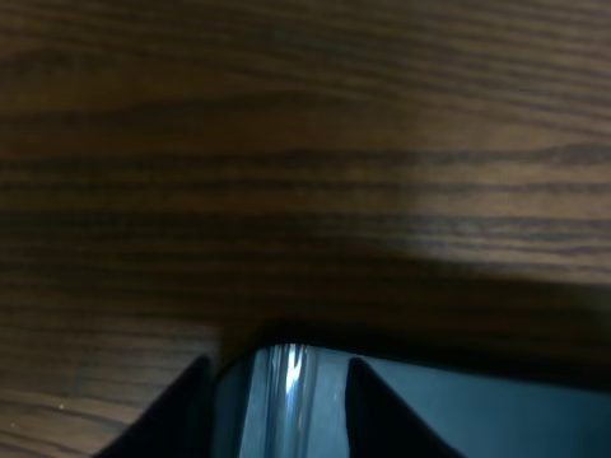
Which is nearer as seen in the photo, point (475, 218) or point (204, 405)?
point (204, 405)

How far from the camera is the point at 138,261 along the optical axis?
141 mm

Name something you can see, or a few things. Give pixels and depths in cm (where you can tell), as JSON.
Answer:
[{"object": "black tray", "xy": [540, 414], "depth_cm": 15.3}, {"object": "clear test tube", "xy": [285, 397]}]

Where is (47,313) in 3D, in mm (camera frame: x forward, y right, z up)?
(141, -93, -30)

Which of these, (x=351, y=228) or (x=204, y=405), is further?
(x=351, y=228)

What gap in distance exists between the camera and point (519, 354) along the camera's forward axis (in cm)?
15.1

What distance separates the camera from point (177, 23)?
13.6 cm

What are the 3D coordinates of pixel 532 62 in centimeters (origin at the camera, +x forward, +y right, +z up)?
(14.7, 7.8, 5.7)

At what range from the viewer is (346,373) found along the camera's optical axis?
146mm

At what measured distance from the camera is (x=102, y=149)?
13.8 cm

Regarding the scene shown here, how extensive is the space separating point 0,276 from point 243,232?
0.089 metres

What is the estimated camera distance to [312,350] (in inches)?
5.72

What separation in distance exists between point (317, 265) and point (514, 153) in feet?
0.258

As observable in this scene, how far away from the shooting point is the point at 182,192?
0.460ft

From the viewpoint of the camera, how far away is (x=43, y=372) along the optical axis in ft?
0.469

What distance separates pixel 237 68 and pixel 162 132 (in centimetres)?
3.4

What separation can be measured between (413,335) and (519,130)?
81mm
